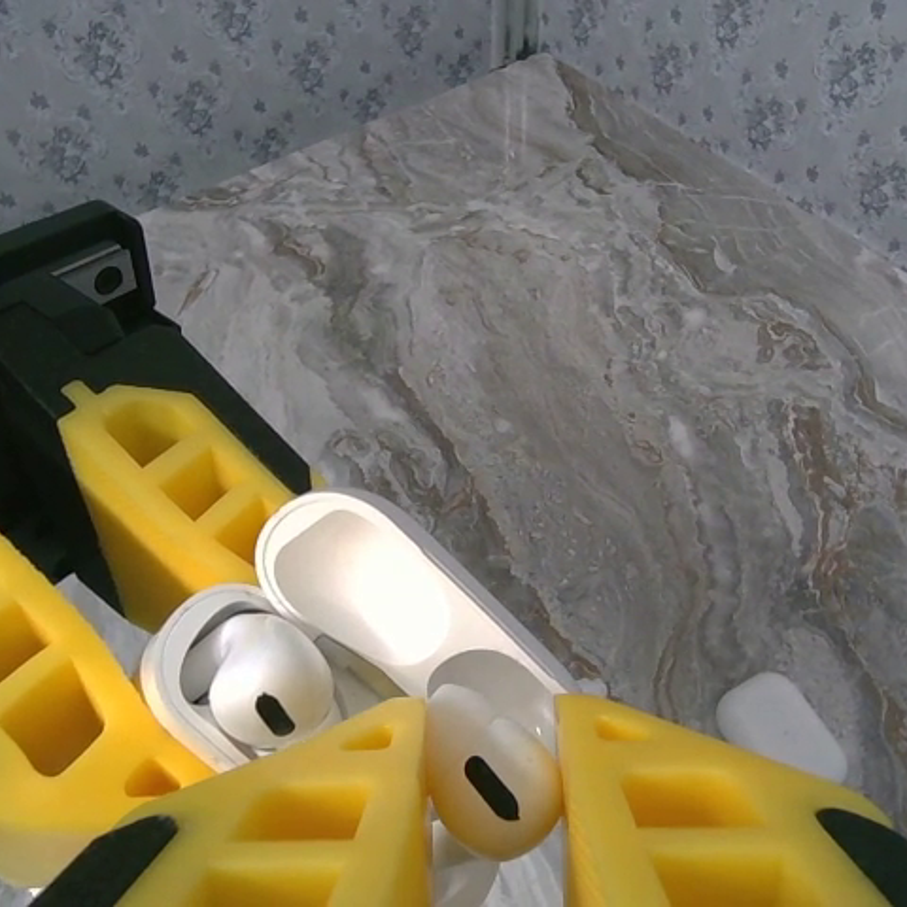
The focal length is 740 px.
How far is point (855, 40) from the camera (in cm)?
53.3
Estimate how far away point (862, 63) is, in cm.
53.7
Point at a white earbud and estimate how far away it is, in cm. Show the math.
Position in the image: (263, 679)
Edge pixels: (219, 728), (309, 639)
Apparent span = √((309 − 219)² + (728 − 639)²) = 127 px
Actual span ≈ 1.5 cm
Depth = focal length × actual span ÷ apparent span = 740 × 1.5 ÷ 127 = 8.7 cm
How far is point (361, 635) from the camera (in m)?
0.103
